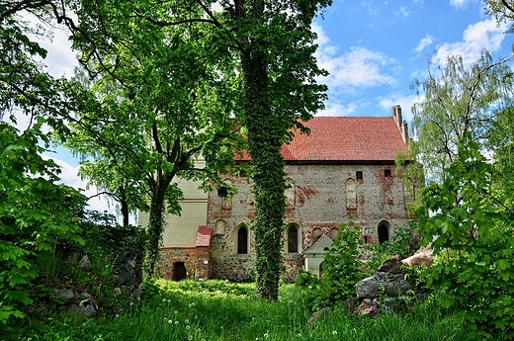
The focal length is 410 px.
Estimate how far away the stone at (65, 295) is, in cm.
611.3
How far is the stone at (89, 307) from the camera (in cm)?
614.5
